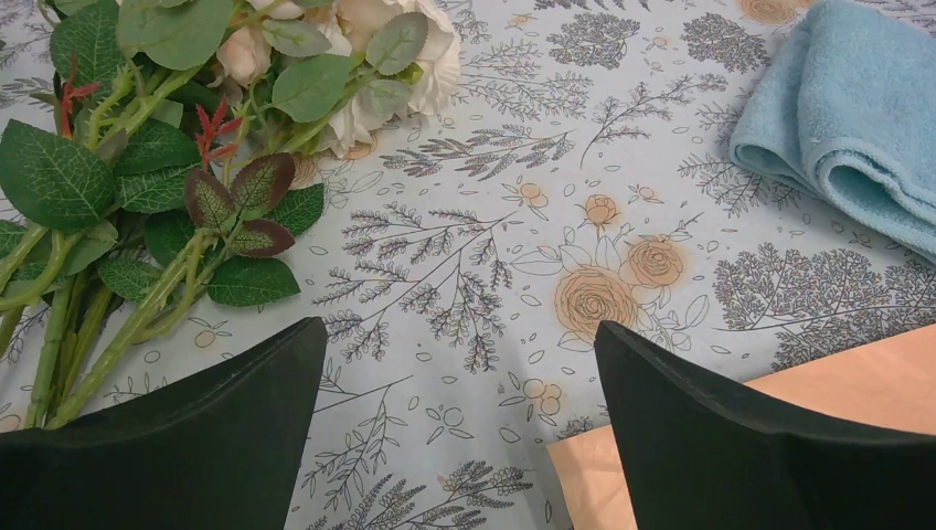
In a left-to-right mirrored copy of this picture, which half holds the broad leaf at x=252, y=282: left or right?
Answer:
right
If the centre marker had to be moved to sit on the broad leaf, should the marker go right or left?
Answer:
left
